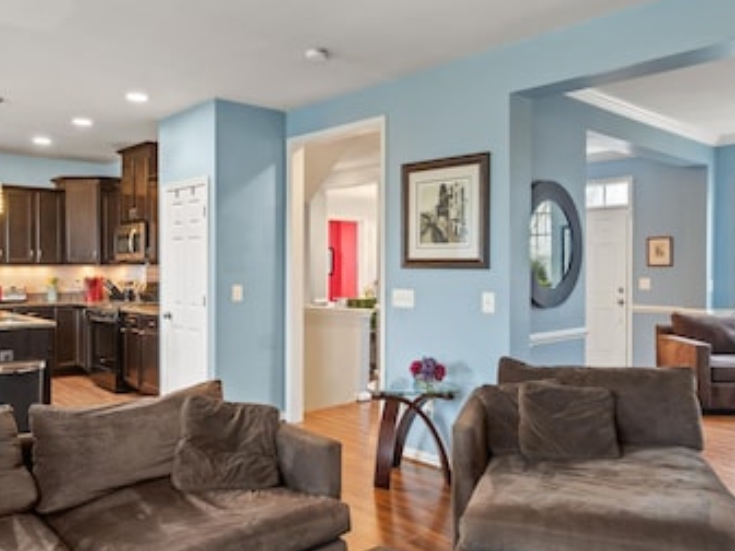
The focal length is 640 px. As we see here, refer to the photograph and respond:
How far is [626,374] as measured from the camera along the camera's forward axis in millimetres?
3259

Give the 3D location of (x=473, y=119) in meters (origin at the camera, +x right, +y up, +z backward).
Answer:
(0.68, 1.01, -4.15)

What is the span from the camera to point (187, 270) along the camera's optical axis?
5325 mm

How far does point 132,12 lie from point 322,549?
2.81 metres

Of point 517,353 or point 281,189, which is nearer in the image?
point 517,353

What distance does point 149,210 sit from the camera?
6.35 metres

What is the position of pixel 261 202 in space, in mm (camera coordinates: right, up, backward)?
(-889, 611, -5295)

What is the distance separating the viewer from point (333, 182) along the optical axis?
26.8 ft

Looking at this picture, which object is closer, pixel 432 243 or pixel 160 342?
pixel 432 243

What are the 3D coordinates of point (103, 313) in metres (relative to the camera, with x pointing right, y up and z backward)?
(-2.94, -0.43, -7.00)

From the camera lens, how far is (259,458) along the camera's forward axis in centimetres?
267

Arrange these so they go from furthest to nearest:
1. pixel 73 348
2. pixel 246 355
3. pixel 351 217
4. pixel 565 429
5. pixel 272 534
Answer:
pixel 351 217, pixel 73 348, pixel 246 355, pixel 565 429, pixel 272 534

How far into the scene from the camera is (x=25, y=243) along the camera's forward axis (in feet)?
24.9

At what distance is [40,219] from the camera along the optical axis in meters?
7.69

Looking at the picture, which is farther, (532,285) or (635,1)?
(532,285)

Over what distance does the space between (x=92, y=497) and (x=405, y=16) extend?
278 cm

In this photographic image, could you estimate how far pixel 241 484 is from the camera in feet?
8.51

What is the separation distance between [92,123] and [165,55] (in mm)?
2330

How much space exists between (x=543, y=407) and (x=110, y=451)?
1918mm

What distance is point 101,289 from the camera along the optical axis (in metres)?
8.13

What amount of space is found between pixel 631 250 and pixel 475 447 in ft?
16.7

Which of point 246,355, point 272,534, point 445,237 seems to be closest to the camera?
point 272,534

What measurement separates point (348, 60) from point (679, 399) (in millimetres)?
2770
